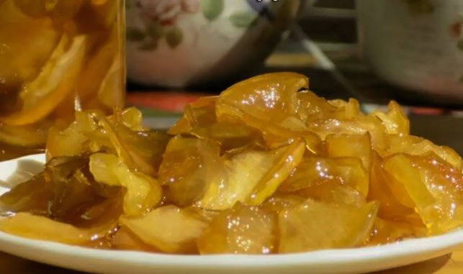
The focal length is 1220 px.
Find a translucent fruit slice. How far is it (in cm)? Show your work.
Location: (253, 176)
Edge pixels: (198, 205), (304, 147)
Size in the image = √((304 − 198)² + (205 − 147)²) = 121 px
Physical size ≈ 4.2 cm
Depth = focal length × physical size / size in the image = 1220 × 4.2 / 121 = 42.3 cm
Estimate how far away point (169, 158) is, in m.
0.43
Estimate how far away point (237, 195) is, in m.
0.42
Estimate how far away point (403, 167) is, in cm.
43.0
